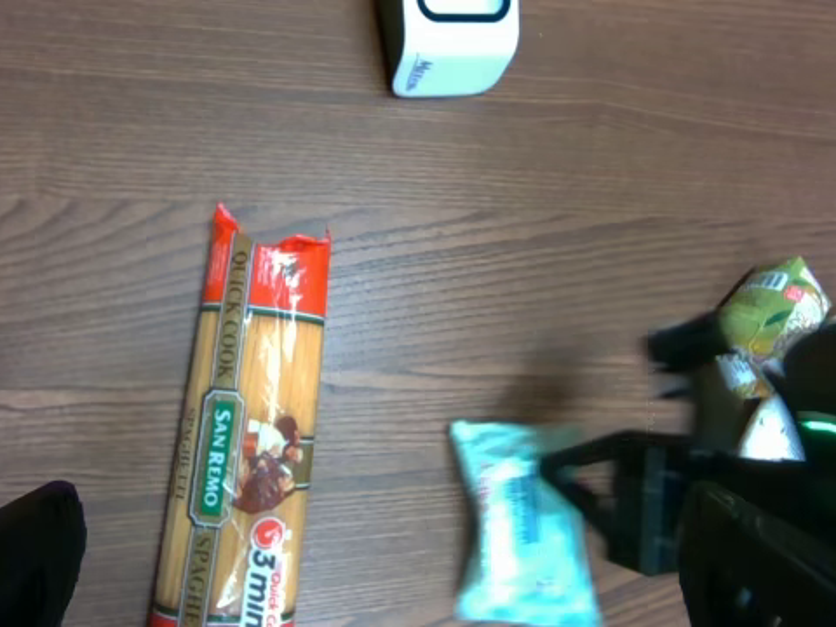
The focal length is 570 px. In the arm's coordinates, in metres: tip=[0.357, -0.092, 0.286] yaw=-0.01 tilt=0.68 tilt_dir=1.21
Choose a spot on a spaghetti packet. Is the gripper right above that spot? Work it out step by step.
Spaghetti packet: at (232, 547)
Where the gripper would land: (253, 444)
Offset right in the picture ≈ -0.008 m
Offset up in the picture ≈ -0.059 m
Picture right, in the arm's axes = (cos(yaw), sin(yaw)) = (cos(-0.01), sin(-0.01)) = (1.000, -0.010)
Picture up, in the arm's axes = (-sin(yaw), cos(yaw)) = (0.010, 1.000)
Move = offset right × picture right + offset up × picture up = -0.008 × (1.000, -0.010) + (-0.059) × (0.010, 1.000) = (-0.009, -0.059) m
Target = tip + move = (0.357, -0.092) + (-0.009, -0.059) = (0.348, -0.151) m
Distance to move = √((-0.009)² + (-0.059)²) = 0.060 m
Lined up (within 0.02 m)? 0.060 ≥ 0.02, so no
